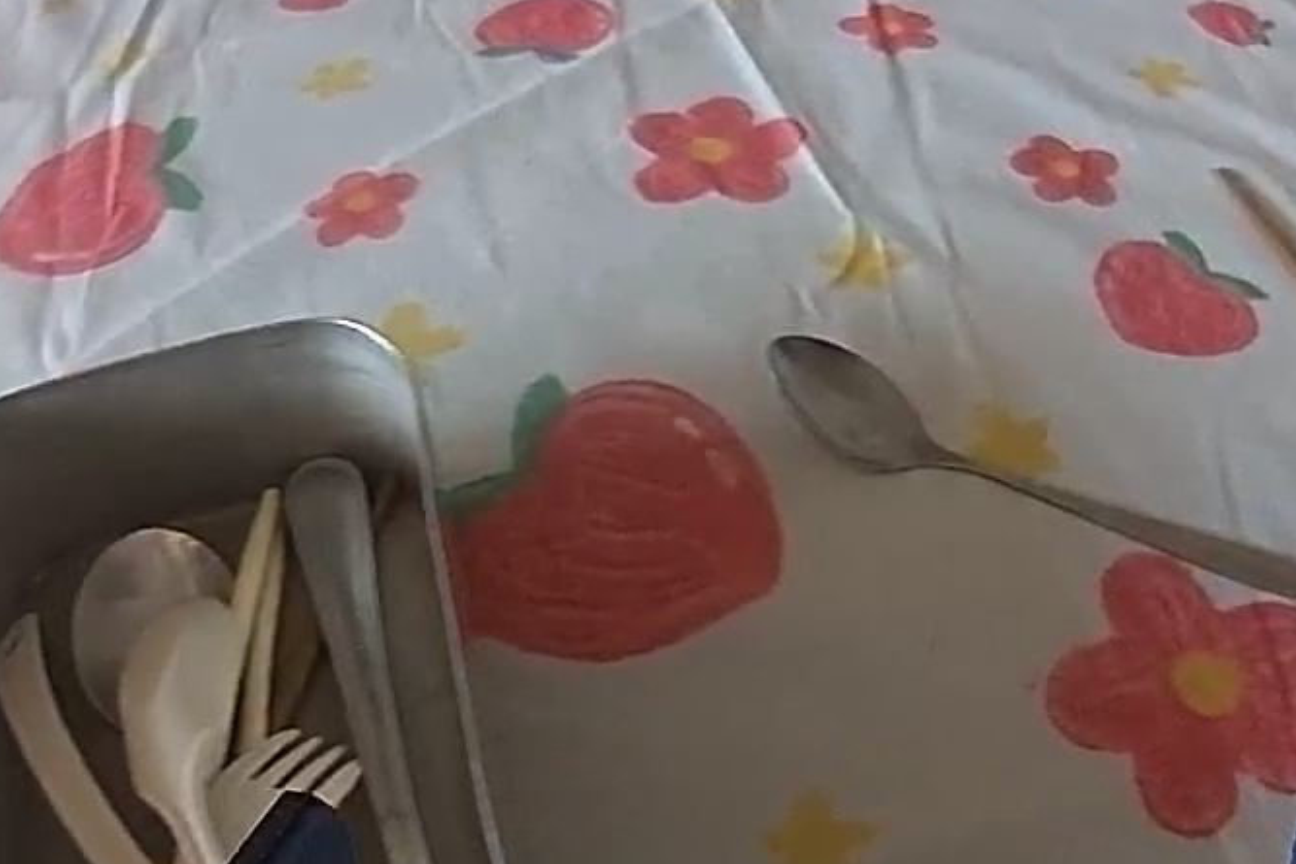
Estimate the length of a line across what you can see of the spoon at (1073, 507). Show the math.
True size ≈ 12.5 cm
Opposite edges: (773, 371), (1250, 587)
Size in the image = √((1250 − 773)² + (587 − 371)²) = 524 px
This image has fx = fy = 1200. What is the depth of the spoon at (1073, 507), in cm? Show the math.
Distance from the camera = focal length × true size ÷ size in the image = 1200 × 12.5 ÷ 524 = 28.6 cm
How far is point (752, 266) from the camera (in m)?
0.324
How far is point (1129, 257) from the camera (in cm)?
33.8
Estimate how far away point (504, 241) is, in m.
0.325
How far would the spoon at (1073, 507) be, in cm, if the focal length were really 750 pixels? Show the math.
Distance from the camera = focal length × true size ÷ size in the image = 750 × 12.5 ÷ 524 = 17.9 cm
